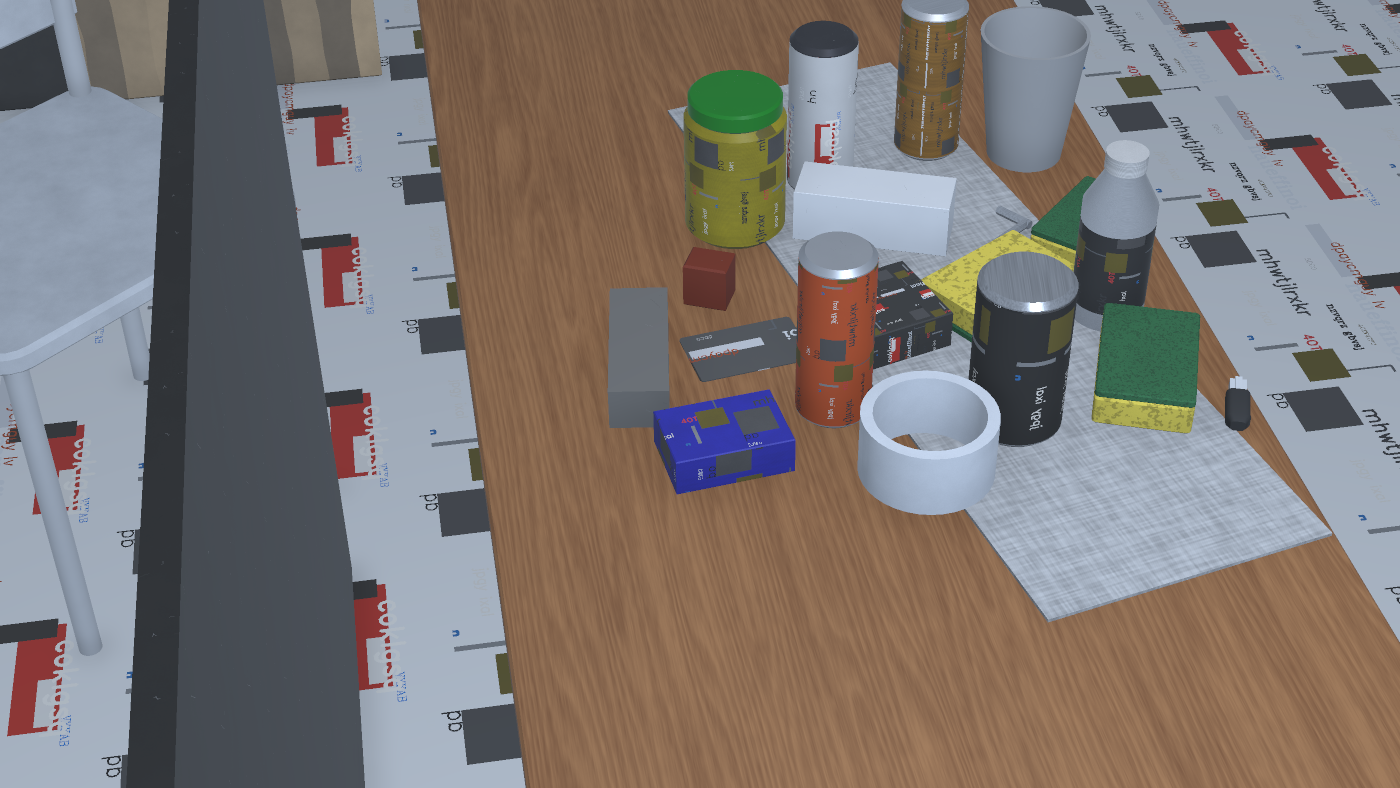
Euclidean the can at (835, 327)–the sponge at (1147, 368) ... 0.23 m
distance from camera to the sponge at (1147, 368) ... 1.45 m
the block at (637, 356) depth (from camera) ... 1.47 m
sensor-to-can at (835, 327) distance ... 1.40 m
